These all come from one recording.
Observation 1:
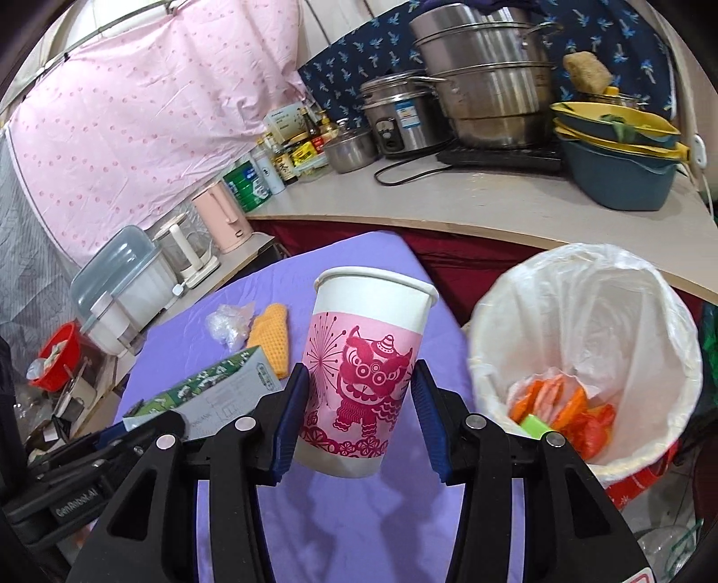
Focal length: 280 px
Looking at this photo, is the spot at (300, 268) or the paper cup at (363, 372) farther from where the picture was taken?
The spot at (300, 268).
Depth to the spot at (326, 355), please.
About 10.2 centimetres.
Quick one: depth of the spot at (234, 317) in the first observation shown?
About 38.2 centimetres.
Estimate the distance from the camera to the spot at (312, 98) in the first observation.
About 108.1 centimetres.
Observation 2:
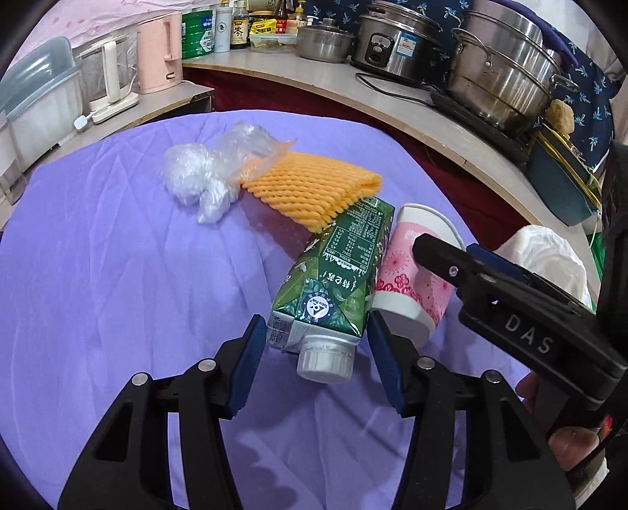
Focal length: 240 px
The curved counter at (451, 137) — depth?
About 35.2 centimetres.
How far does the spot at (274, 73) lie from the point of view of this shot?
About 40.9 centimetres.
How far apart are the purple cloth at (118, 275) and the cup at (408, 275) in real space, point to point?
About 21.4 centimetres.
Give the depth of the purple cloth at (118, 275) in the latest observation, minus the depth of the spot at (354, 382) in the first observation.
4.9 centimetres.
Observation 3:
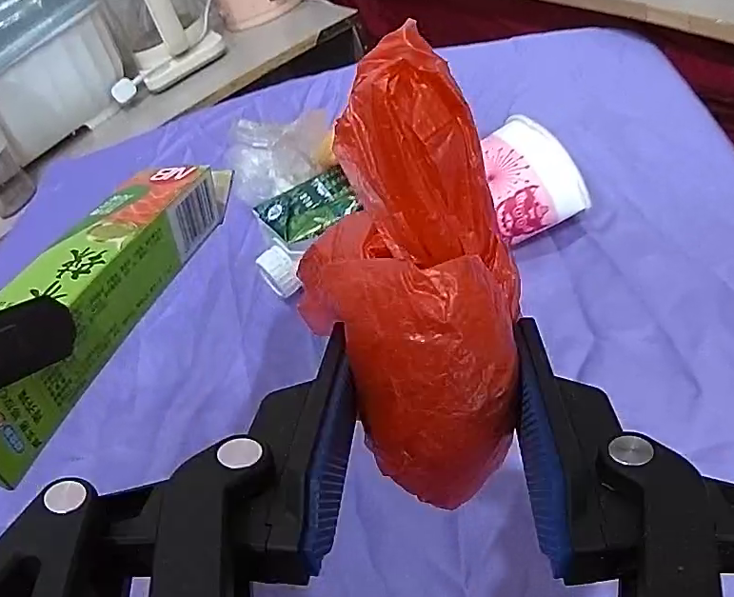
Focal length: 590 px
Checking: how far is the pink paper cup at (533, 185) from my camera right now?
About 28.5 centimetres.
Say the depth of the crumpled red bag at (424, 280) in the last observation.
About 10.1 centimetres.
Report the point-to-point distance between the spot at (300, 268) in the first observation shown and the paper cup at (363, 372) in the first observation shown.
About 42.0 centimetres.
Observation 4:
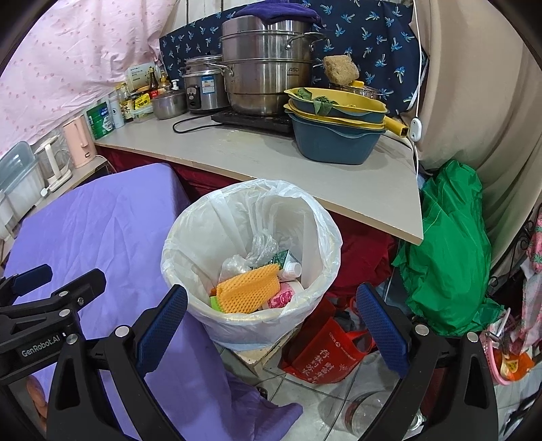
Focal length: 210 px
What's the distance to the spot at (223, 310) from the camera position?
About 27.0 centimetres.
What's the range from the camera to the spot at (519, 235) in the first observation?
About 31.0 centimetres.
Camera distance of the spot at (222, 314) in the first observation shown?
About 38.1 centimetres.
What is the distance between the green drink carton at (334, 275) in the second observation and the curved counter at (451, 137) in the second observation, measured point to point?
About 40.3 centimetres.
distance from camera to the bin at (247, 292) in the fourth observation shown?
About 30.8 centimetres.
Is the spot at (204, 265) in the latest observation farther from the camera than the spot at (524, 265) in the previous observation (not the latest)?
Yes.
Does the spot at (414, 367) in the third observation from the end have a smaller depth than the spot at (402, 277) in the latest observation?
Yes.
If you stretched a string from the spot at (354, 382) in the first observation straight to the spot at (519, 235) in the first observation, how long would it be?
About 31.8 centimetres.
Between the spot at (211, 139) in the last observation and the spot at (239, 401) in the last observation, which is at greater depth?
The spot at (211, 139) in the last observation.
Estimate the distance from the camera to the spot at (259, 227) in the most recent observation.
About 41.7 centimetres.
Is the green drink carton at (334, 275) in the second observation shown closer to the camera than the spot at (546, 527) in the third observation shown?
No.
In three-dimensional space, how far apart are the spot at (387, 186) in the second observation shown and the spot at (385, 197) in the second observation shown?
About 2.5 centimetres.
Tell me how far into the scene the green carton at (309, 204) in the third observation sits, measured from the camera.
About 32.8 centimetres.
